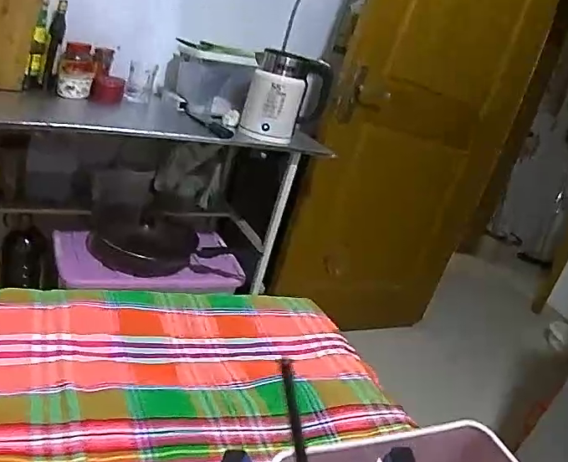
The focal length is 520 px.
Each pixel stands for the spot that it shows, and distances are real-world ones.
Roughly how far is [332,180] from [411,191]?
1.172ft

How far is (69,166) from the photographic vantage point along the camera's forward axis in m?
1.408

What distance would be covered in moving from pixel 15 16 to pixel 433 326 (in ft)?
6.651

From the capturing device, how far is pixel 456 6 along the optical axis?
1482mm

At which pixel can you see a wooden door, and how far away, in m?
[448, 89], 1.637 m

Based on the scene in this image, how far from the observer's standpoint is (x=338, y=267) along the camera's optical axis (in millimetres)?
1782

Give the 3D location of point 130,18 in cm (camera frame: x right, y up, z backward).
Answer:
(-45.6, 65.2, -141.5)

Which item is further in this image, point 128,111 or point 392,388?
point 392,388

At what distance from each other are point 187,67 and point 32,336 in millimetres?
1144

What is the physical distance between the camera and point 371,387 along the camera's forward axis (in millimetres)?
508

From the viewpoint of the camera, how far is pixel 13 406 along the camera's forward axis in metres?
0.348

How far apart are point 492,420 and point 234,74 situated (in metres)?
1.473

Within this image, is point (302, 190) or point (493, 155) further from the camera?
point (493, 155)

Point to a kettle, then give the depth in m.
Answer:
(276, 94), 1.273 m

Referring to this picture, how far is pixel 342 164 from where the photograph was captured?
62.16 inches

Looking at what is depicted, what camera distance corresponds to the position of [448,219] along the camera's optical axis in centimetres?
196.7

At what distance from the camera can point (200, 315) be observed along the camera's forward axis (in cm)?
56.7

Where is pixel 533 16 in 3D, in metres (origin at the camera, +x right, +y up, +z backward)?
(0.892, 0.843, -1.645)

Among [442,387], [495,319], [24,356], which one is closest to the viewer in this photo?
[24,356]
